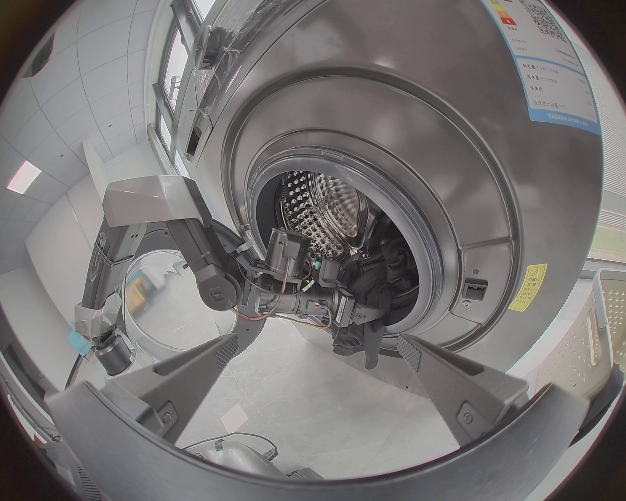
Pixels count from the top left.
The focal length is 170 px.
dist pixel (x=231, y=234) to pixel (x=438, y=334) (inches)? Just the number.
Answer:
15.8
Estimate the camera's range to pixel (x=231, y=234). Measure in inches. Just the number.
Answer:
13.5
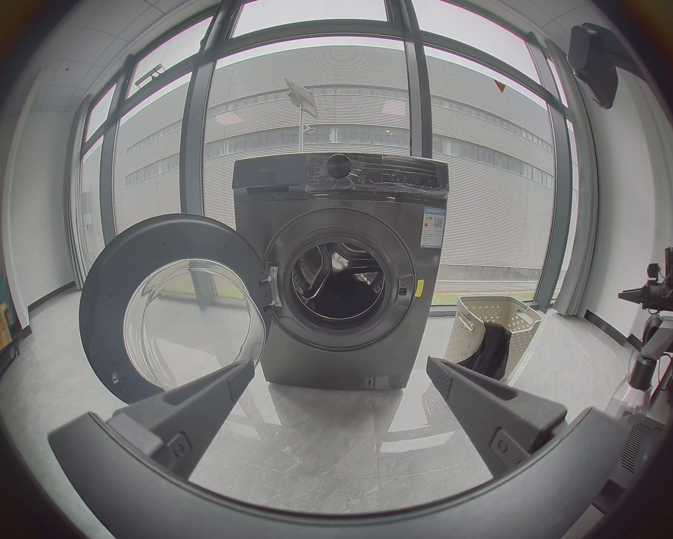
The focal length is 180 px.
dist pixel (x=472, y=138) to pixel (x=340, y=364) (inches)? Just the number.
Answer:
59.3
Estimate the camera's range to pixel (x=470, y=297). Measure in inches. Just the number.
Answer:
28.6
